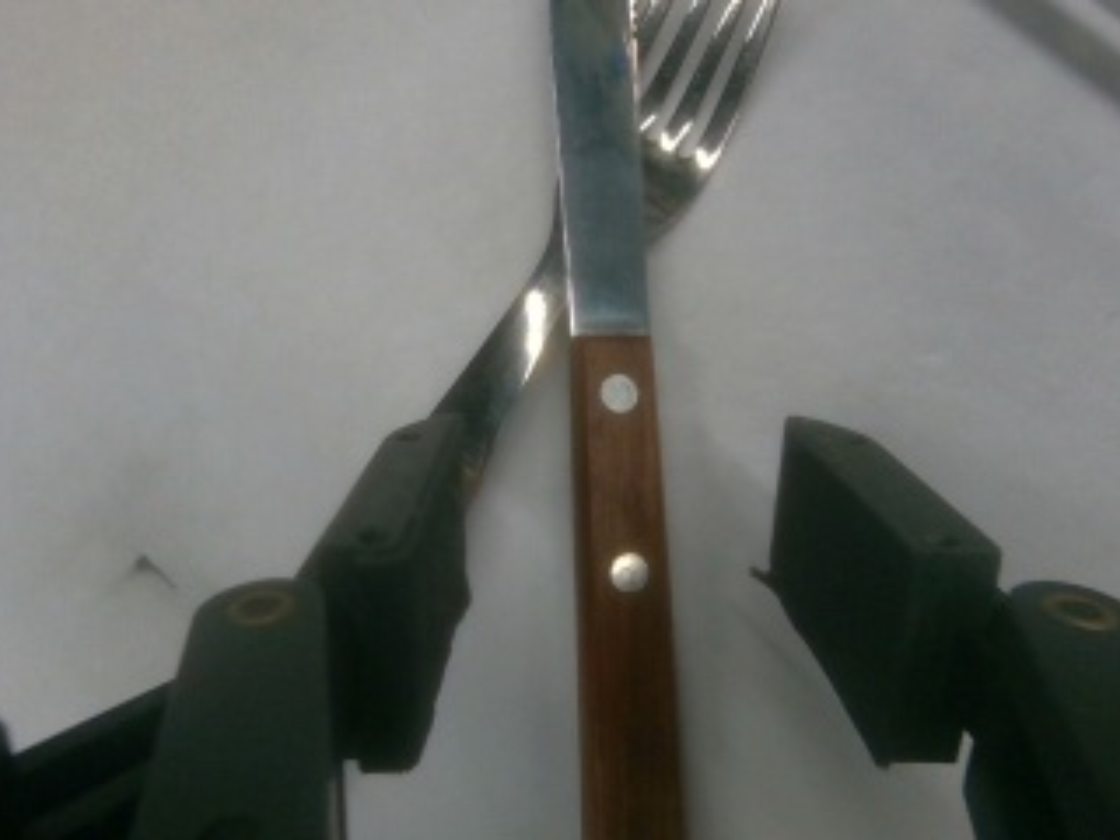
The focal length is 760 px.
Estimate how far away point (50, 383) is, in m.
0.15
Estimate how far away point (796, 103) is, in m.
0.13
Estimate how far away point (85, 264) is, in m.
0.15
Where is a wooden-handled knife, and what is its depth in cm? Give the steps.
Position in the image: (628, 659)
Edges: (574, 421), (655, 418)
Span in pixels = √((655 - 574)² + (421 - 418)²) = 81 px
True span ≈ 1.1 cm
Distance from the camera = focal length × true span / span in pixels = 760 × 1.1 / 81 = 10.3 cm
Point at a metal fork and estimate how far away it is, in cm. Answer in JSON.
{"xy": [684, 138], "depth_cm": 13.3}
